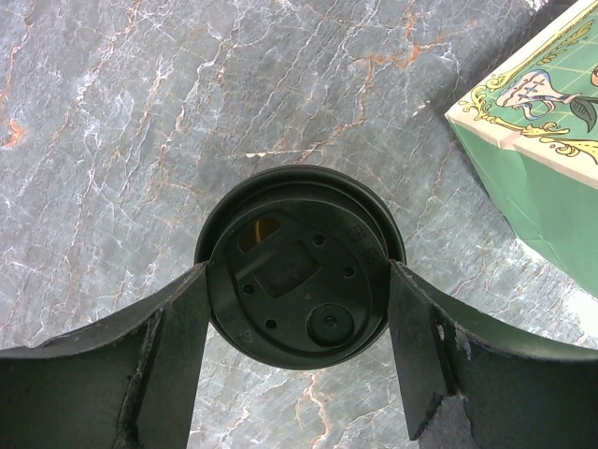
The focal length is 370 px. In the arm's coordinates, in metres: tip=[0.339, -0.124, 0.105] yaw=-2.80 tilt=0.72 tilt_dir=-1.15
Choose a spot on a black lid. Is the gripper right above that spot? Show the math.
Black lid: pixel (299, 267)
Spot straight below the gripper: (300, 271)
Error right in the picture ≈ 0.000 m
Error up in the picture ≈ 0.002 m
Picture right, in the arm's axes = (cos(yaw), sin(yaw)) = (cos(-2.80), sin(-2.80)) = (-0.942, -0.335)
Picture up, in the arm's axes = (-sin(yaw), cos(yaw)) = (0.335, -0.942)
Move = error right * picture right + error up * picture up = 0.000 * (-0.942, -0.335) + 0.002 * (0.335, -0.942) = (0.001, -0.002) m
Target = tip + move = (0.339, -0.124) + (0.001, -0.002) = (0.340, -0.126) m
Length of the move = sqrt(0.001^2 + (-0.002)^2) = 0.002 m
Lined up (within 0.02 m)? 0.002 < 0.02, so yes
